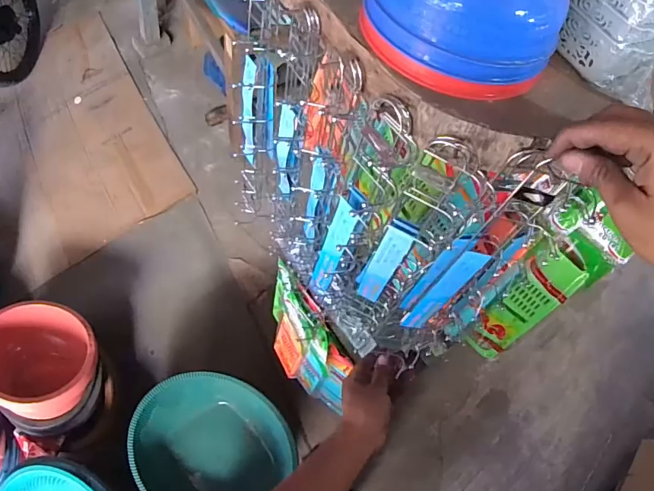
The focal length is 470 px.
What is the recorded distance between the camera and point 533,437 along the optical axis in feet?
4.552

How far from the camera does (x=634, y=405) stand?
141.2 centimetres

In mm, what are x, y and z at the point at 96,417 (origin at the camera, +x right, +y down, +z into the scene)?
(-614, 455, 1055)

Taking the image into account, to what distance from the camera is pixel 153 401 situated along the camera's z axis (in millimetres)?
982

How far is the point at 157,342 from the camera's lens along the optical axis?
1383 millimetres

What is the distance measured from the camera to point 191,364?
1379 mm

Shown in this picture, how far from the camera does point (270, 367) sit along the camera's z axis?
1.501 m

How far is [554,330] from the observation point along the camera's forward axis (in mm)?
1571

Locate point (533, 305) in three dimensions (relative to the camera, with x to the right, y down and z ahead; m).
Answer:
(0.241, 0.077, 0.517)

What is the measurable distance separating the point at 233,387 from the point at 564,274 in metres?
0.820

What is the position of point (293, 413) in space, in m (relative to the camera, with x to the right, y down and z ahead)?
(-0.136, 0.587, 1.577)

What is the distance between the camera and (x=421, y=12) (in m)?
0.270

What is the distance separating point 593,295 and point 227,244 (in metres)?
1.389

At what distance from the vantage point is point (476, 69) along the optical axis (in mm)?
288

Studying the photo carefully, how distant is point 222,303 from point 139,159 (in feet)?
2.036
